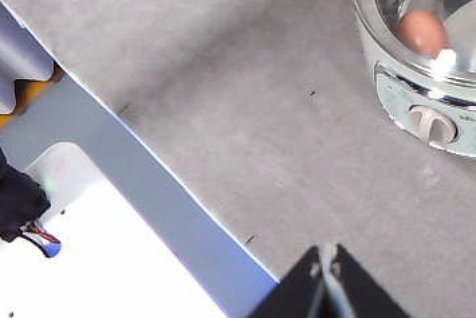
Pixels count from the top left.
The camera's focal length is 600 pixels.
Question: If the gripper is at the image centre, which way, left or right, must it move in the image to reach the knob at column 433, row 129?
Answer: right

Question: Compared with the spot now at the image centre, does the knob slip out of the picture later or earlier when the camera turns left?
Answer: earlier

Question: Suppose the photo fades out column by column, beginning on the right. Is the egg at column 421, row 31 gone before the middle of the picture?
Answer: yes

